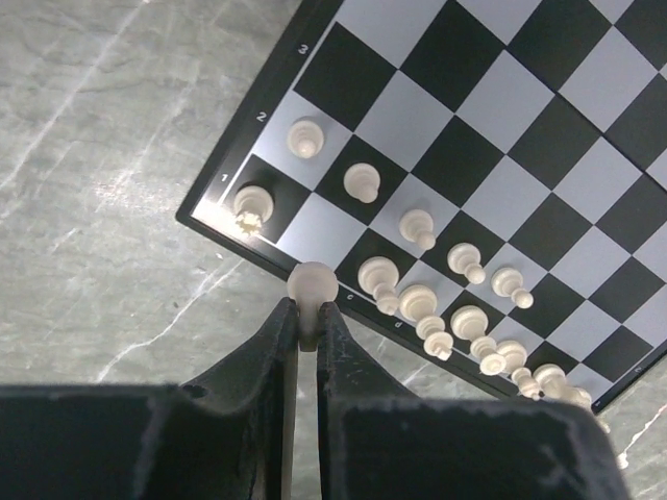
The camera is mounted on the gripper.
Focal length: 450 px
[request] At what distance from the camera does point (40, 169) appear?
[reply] Roughly 0.207 meters
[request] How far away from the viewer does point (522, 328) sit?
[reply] Roughly 0.248 meters
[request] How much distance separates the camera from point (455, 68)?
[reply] Roughly 0.187 meters
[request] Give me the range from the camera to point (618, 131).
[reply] Roughly 0.204 meters
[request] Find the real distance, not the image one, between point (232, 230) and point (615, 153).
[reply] Roughly 0.181 meters
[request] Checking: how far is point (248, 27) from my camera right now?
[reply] Roughly 0.189 meters
